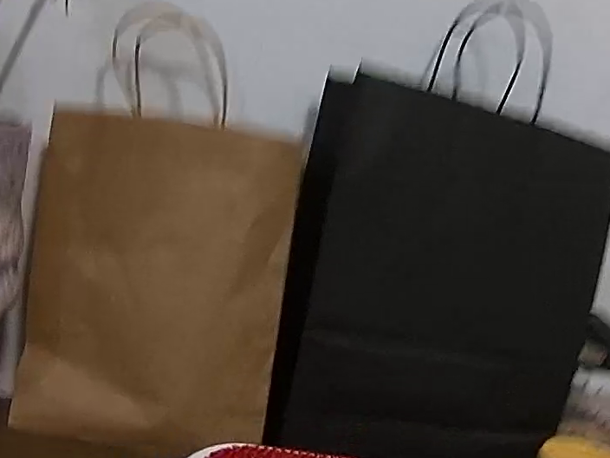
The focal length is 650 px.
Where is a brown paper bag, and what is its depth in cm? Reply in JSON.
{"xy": [162, 225], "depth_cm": 49.5}
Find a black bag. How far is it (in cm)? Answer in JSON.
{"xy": [451, 229], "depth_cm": 48.1}
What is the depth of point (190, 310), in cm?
50.3
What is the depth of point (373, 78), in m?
0.449
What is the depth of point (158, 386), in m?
0.507
